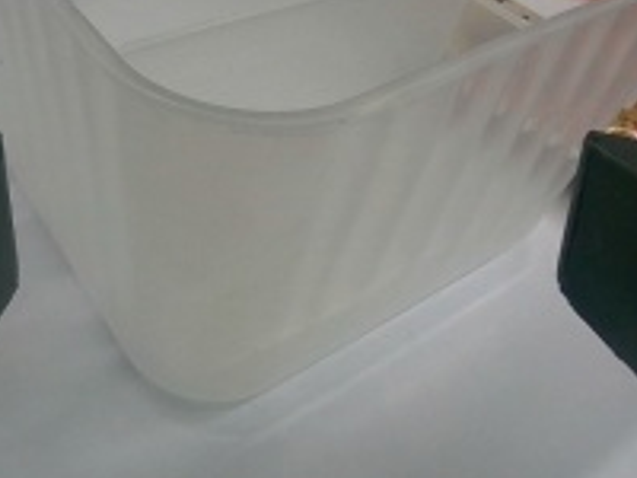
[INFO] Euclidean distance the surface at (x=304, y=11) to the surface at (x=536, y=419): 11.2 cm
[INFO] more distant: the surface at (x=415, y=450) or the surface at (x=422, y=4): the surface at (x=422, y=4)
[INFO] the surface at (x=536, y=419) z-depth: 17.3 cm
[INFO] straight-line distance the surface at (x=422, y=4) to the surface at (x=345, y=454): 12.3 cm
[INFO] distance from camera to the surface at (x=345, y=454): 15.7 cm
[INFO] range the surface at (x=415, y=450) to the surface at (x=272, y=23): 10.4 cm
